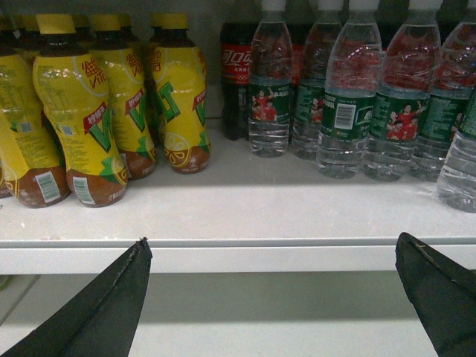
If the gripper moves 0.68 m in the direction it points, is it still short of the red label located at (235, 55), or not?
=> No
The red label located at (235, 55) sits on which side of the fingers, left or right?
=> left
